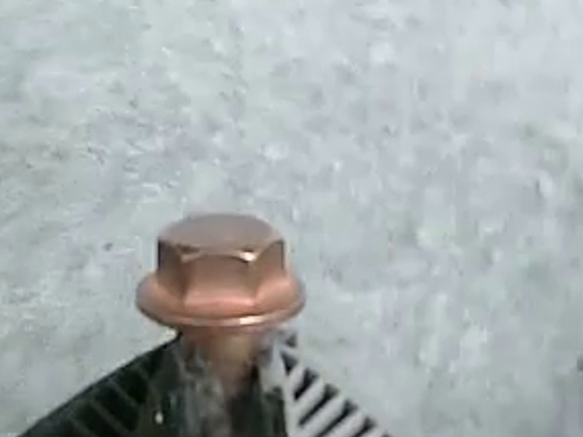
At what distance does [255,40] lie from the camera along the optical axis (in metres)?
0.36

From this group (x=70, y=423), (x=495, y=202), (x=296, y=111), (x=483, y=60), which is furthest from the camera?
(x=483, y=60)

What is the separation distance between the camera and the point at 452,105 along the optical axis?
1.108 feet

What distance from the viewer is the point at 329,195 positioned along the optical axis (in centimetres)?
29.6

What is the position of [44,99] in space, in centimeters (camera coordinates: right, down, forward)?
(-8.7, -4.2, 32.1)

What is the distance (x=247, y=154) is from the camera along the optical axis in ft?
1.01

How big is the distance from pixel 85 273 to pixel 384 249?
9.0 centimetres

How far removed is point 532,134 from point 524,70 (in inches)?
1.53

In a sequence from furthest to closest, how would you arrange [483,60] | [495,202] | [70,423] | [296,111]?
[483,60] > [296,111] > [495,202] > [70,423]

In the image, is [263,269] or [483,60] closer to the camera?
[263,269]

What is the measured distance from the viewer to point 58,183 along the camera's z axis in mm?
289

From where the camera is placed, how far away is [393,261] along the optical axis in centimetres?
27.7

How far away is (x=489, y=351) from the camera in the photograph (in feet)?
0.84

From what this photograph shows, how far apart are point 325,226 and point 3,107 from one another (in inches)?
4.79

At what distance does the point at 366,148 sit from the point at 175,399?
20.8 centimetres

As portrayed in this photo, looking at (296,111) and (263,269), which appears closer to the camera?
(263,269)

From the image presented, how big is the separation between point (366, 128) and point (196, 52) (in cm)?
7.5

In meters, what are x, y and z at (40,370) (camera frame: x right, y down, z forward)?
(-0.065, 0.040, 0.236)

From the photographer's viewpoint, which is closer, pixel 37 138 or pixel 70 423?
pixel 70 423

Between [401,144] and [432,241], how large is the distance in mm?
46

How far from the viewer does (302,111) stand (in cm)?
32.8

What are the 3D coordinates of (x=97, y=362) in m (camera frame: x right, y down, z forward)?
(-0.051, 0.038, 0.240)

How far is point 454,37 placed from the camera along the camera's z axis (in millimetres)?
371
